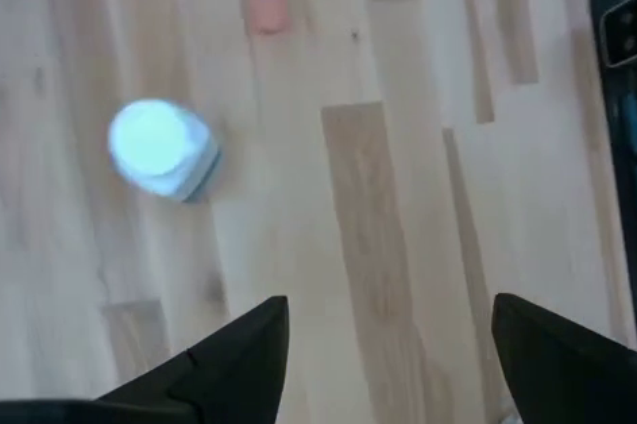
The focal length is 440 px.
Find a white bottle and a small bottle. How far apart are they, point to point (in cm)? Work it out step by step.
White bottle: at (165, 149), depth: about 22.1 cm
Small bottle: at (270, 23), depth: about 31.0 cm
Gap across the image: about 11.4 cm
Depth gap = 31.0 - 22.1 = 8.9 cm
Straight-line distance = sqrt(gap across the image^2 + depth gap^2) = sqrt(11.4^2 + 8.9^2) = 14.5 cm
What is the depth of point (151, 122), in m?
0.219
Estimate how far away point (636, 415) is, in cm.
5.9
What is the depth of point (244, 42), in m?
0.308
